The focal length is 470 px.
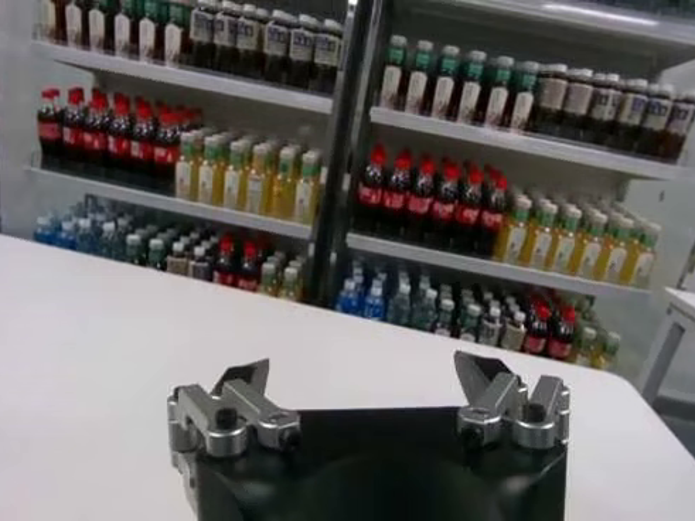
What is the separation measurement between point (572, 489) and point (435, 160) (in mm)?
1286

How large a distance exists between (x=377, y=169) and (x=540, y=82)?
0.494 meters

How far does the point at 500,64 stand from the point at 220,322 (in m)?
1.074

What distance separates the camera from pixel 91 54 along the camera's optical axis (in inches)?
51.69

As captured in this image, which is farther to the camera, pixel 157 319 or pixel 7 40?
pixel 7 40

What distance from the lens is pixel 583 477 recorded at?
0.425 metres

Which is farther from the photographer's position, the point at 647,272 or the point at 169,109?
the point at 169,109

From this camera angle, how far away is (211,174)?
4.550 feet

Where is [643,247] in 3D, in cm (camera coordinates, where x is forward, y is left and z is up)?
(131.5, -84.1, 3.8)

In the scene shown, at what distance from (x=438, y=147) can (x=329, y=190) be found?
0.509 meters

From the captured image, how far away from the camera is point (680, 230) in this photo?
125.4 cm

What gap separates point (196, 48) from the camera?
1328 mm

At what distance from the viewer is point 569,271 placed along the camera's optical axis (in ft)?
4.433

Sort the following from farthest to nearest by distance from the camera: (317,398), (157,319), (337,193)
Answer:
(337,193) > (157,319) > (317,398)

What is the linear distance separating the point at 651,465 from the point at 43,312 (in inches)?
26.25

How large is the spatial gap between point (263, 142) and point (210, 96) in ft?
0.825

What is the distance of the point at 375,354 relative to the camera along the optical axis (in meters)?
0.572

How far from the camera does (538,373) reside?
598 mm

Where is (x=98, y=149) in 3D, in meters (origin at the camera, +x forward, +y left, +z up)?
(1.399, 0.740, 0.329)

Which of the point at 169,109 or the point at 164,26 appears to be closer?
the point at 164,26

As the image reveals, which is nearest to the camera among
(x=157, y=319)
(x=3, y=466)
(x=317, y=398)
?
(x=3, y=466)

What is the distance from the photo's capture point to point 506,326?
1.397 meters

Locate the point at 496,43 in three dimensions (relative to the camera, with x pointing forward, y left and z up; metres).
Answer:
(1.454, -0.462, 0.674)
